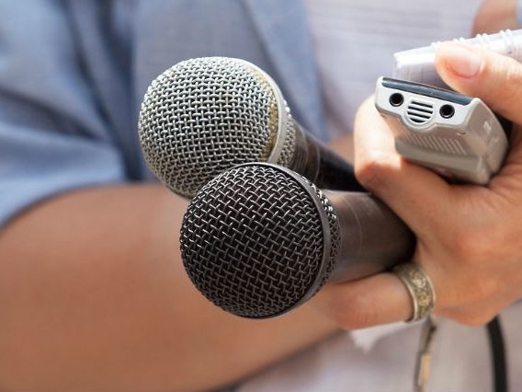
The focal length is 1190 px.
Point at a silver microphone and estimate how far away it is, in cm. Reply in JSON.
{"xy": [227, 127], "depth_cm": 40.5}
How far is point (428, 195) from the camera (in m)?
0.461
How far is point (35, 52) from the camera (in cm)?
62.5
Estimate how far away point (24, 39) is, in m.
0.625
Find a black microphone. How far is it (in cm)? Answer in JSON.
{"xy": [283, 238], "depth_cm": 35.3}
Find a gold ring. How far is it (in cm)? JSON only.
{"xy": [417, 289], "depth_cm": 47.2}
